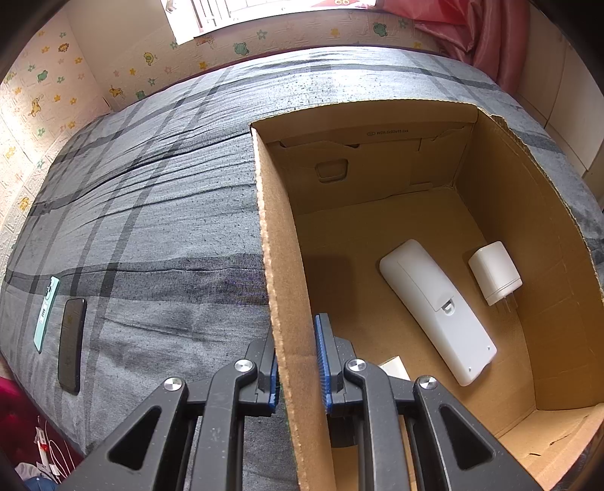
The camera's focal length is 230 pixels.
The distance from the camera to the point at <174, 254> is 0.252 m.
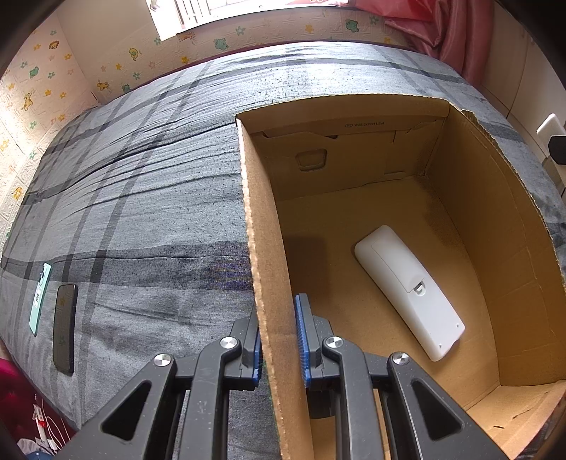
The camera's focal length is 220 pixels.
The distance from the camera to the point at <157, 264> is 0.231 m.
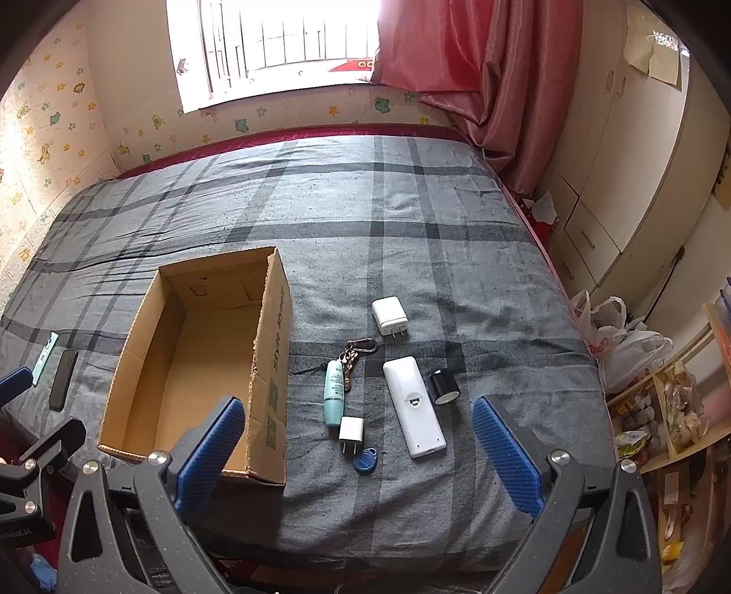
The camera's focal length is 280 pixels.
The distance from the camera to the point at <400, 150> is 0.794 m.
